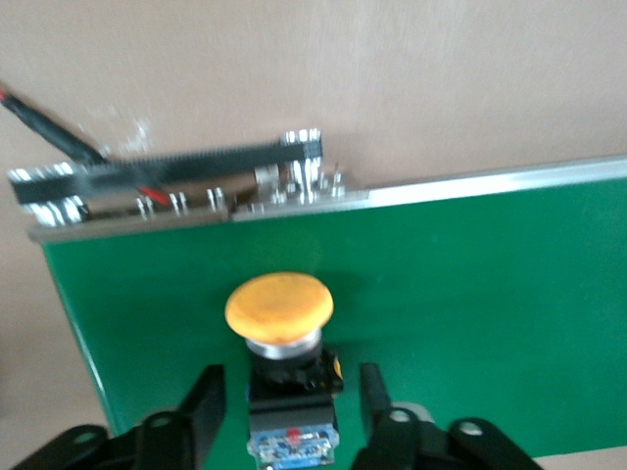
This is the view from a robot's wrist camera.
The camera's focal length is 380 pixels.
### wrist cam says up or down from the gripper's centerline for the yellow-capped button?
Options: up | down
up

### Determine the left-right offset of the yellow-capped button from the fingertips. [centimetres]
0.5 centimeters left

